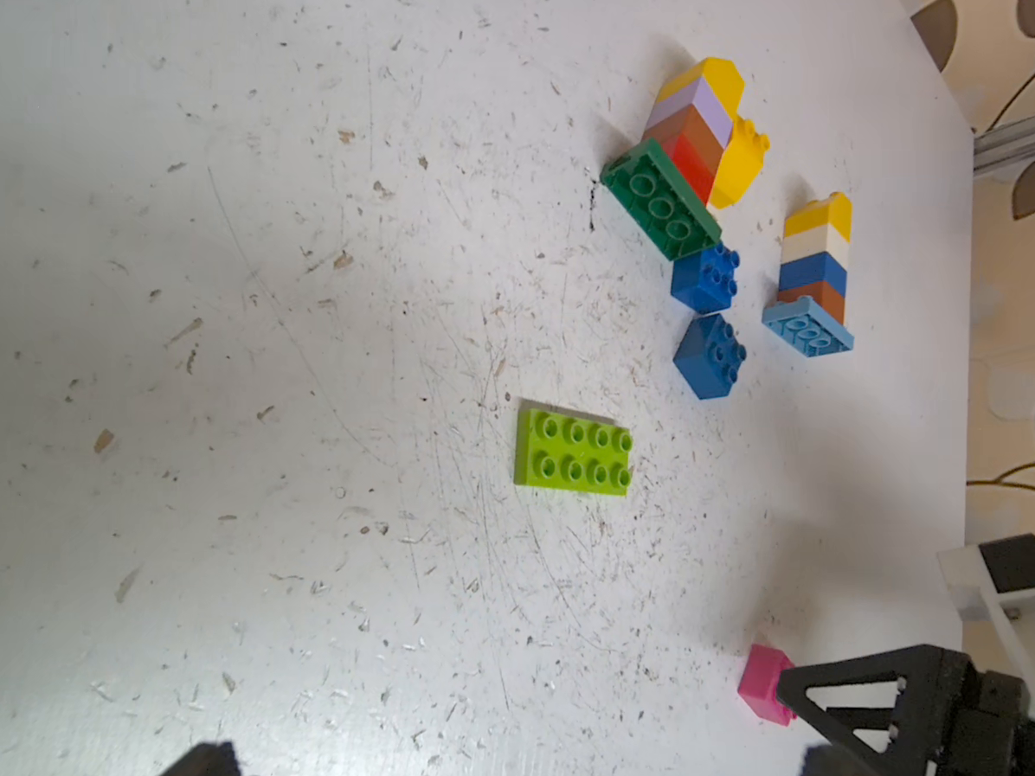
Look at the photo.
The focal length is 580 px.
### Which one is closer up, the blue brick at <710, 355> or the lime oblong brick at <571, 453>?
lime oblong brick

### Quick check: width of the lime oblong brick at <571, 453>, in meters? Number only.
0.031

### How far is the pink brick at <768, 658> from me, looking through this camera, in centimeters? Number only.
35.3

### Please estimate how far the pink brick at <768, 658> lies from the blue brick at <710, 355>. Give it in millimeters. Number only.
178

